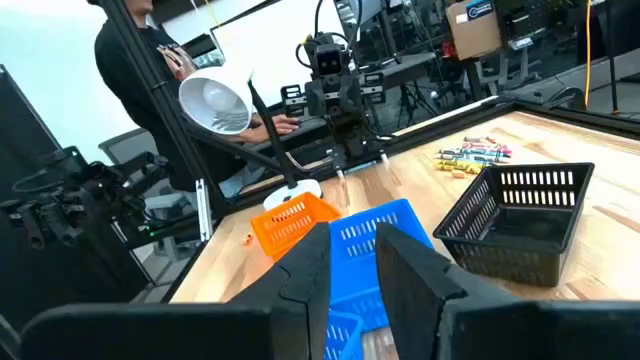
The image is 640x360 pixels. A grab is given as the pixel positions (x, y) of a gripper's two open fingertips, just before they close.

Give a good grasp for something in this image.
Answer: [[566, 224], [598, 233]]

